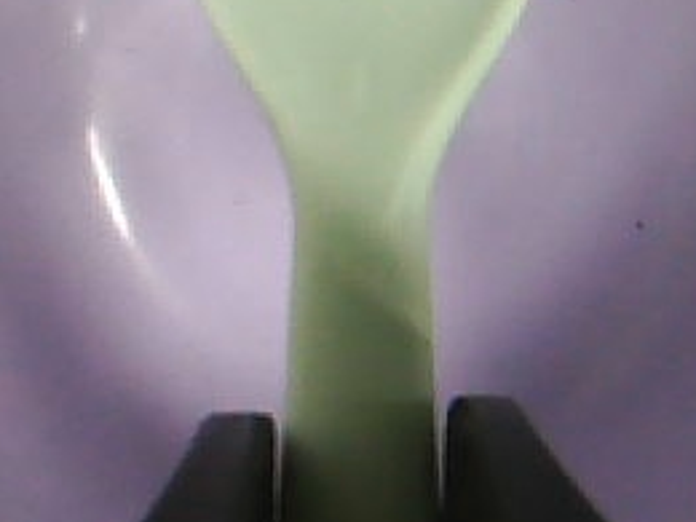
i need the depth for pixel (x=654, y=456)
Answer in a sentence. I'd say 0.171 meters.
Which is further off, pixel (x=587, y=207) or pixel (x=448, y=113)? Answer in a sentence. Pixel (x=587, y=207) is deeper.
How much distance separates the camera from pixel (x=691, y=207)? Tell me briefly. Maybe 0.187 meters.
Pixel (x=448, y=113) and pixel (x=691, y=207): distance? Tell me briefly. Around 0.080 meters.
I want to know how far pixel (x=509, y=92) is from the camera. Tell me briefly. About 0.190 meters.
